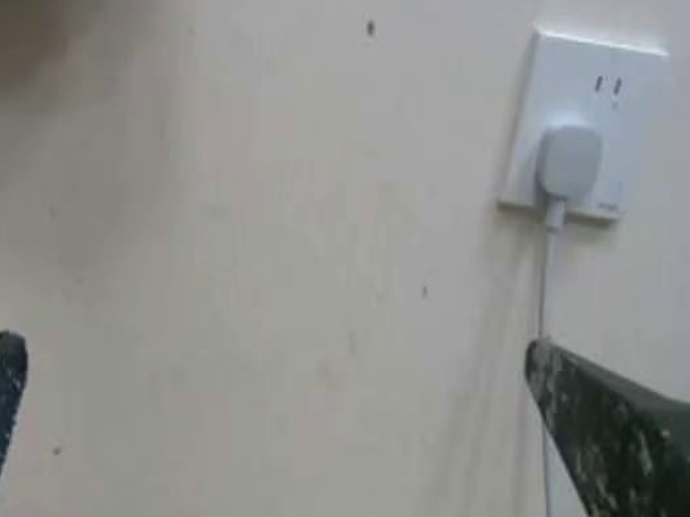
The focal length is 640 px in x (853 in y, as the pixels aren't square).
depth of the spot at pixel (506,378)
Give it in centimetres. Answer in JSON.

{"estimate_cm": 50.1}

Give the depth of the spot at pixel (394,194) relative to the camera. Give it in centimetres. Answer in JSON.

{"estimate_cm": 43.9}

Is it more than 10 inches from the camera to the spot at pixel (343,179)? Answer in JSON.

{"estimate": true}

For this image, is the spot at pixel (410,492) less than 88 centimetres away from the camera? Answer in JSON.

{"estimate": true}

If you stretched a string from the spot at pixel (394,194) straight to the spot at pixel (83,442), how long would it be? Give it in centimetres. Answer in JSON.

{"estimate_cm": 27.3}

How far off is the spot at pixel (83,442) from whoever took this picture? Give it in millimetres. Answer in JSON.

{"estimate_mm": 467}

